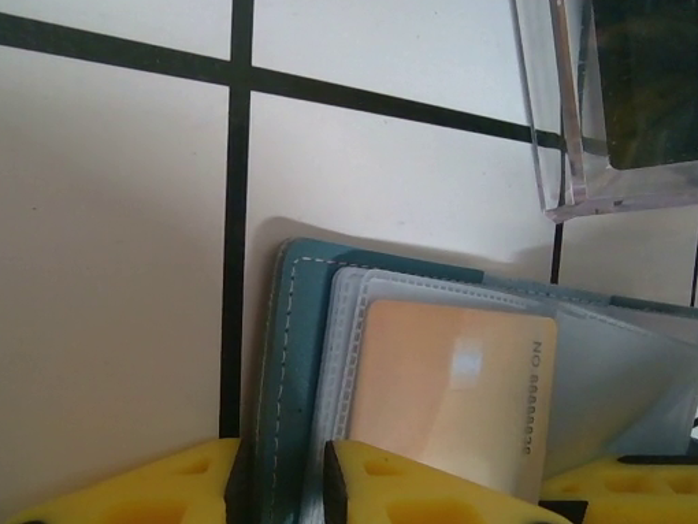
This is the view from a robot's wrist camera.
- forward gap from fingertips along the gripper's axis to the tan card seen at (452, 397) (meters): 0.017
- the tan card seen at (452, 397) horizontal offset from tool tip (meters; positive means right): 0.033
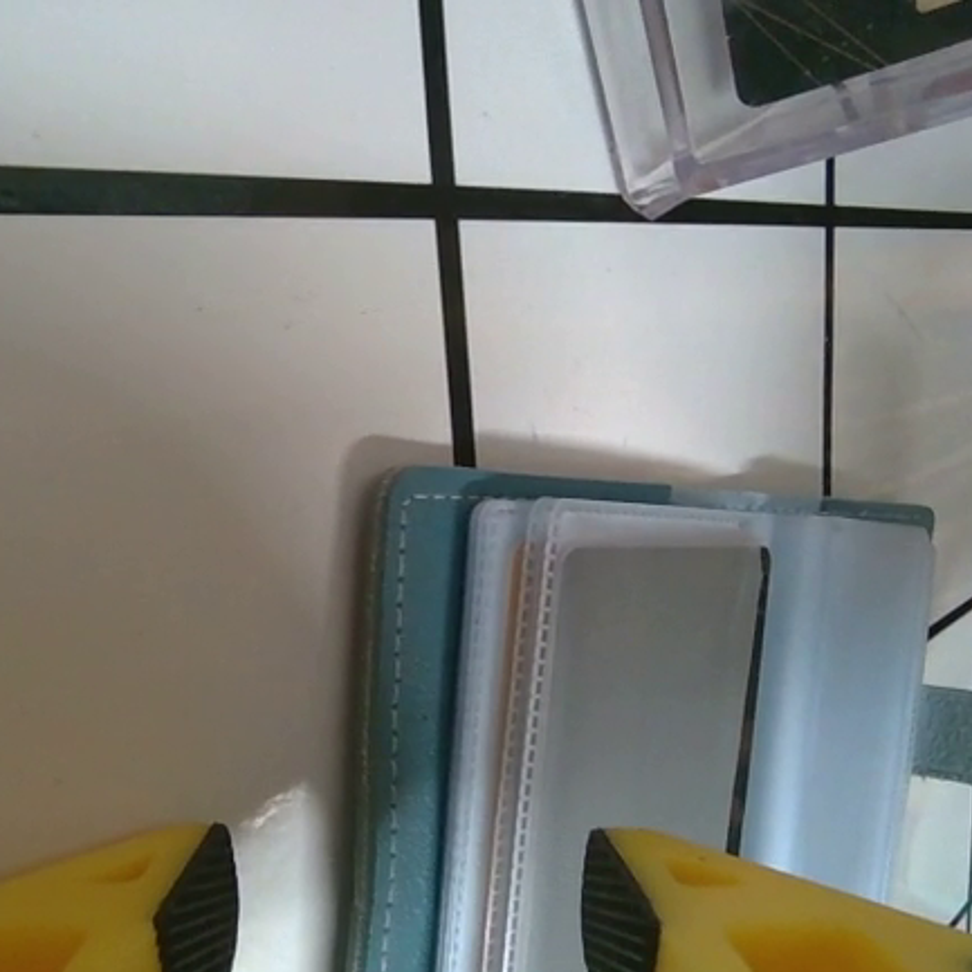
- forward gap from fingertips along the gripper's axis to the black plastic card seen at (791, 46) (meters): 0.074
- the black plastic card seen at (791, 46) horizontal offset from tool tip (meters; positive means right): 0.054
